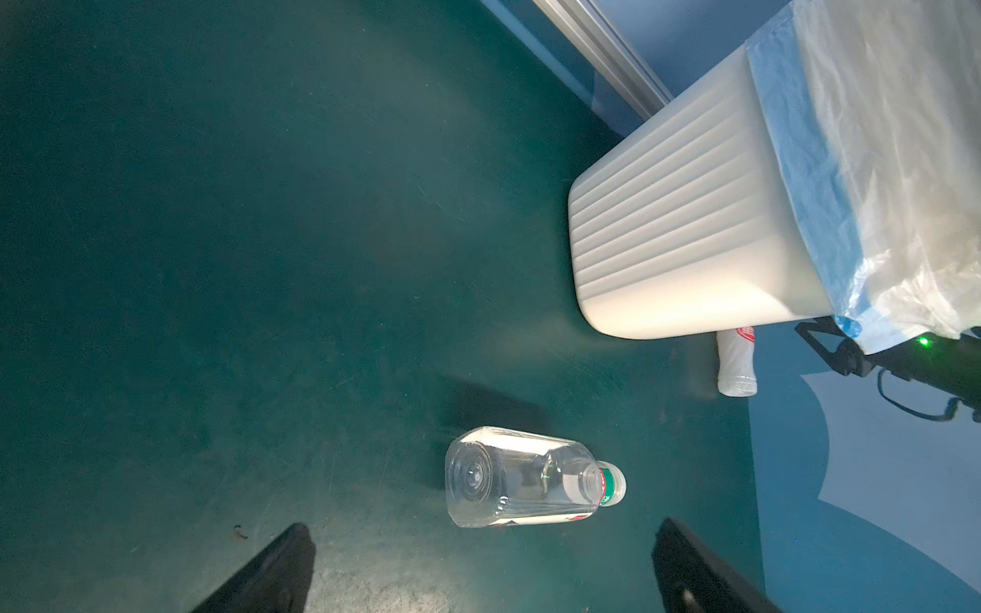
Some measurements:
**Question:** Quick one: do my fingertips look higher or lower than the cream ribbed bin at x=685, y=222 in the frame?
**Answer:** Lower.

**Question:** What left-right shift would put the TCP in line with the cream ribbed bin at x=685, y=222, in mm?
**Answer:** Right 180 mm.

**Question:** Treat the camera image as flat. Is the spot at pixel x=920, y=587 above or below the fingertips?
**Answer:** Below.

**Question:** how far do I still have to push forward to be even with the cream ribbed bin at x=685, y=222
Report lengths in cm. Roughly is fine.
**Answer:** Approximately 25 cm.

